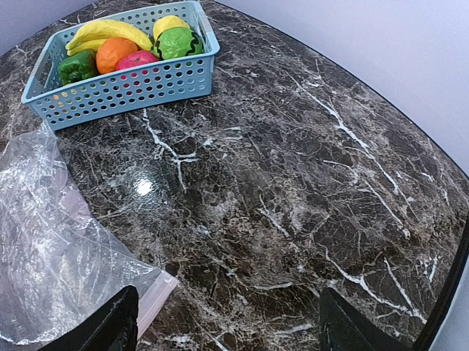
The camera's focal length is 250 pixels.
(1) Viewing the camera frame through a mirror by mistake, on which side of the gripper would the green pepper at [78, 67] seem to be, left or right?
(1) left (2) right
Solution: 2
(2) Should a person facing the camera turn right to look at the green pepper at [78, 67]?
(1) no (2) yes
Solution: 2
